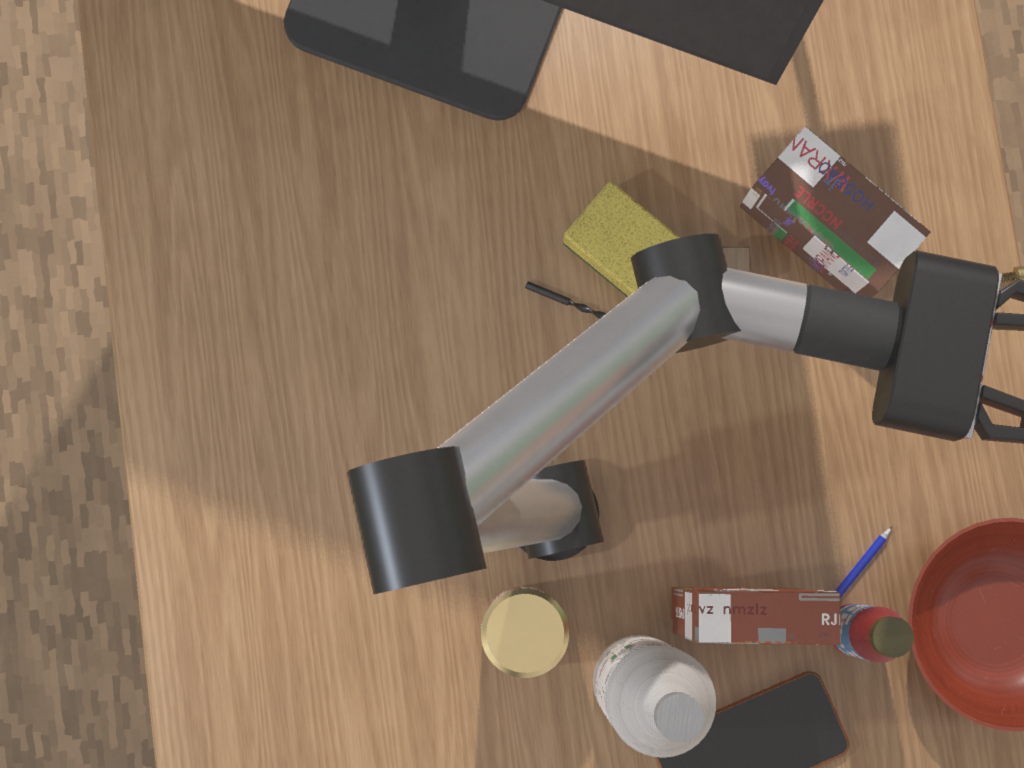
Nearer to camera: the surface at [610, 374], or the box at [756, 615]?
=> The surface at [610, 374].
The can at [524, 632] — depth?
=> 114.1 cm.
Give the range difference of the surface at [29, 370] relative to the surface at [536, 25].
=> 90.4 cm.
I want to know how far the phone at [771, 730] is from the camera.
=> 124.5 cm.
What distance is the surface at [337, 483] from the camera at?
=> 127.6 cm.
the camera and the surface at [363, 481] more than 200 cm apart? True or false?
=> False.
